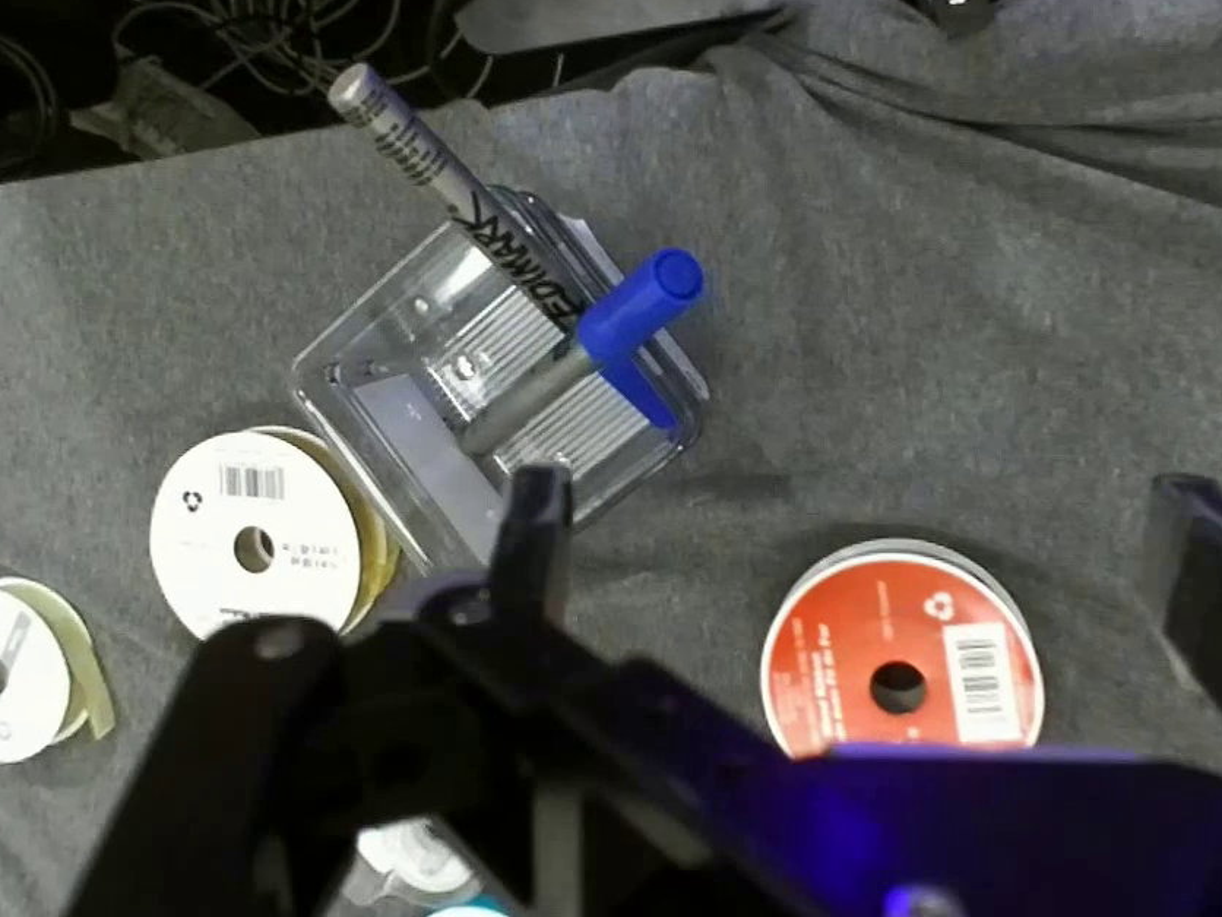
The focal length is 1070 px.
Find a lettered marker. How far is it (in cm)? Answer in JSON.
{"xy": [462, 192], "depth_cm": 30.9}
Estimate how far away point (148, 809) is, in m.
0.085
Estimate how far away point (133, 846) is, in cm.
8.1
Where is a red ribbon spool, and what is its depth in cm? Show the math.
Position in the image: (902, 641)
Edges: (762, 649), (1031, 640)
Apparent size = sqrt((1031 - 762)^2 + (649 - 640)^2) = 269 px
Real size ≈ 9.6 cm
Depth = focal length * real size / apparent size = 1070 * 9.6 / 269 = 38.2 cm
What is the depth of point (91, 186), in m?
0.478
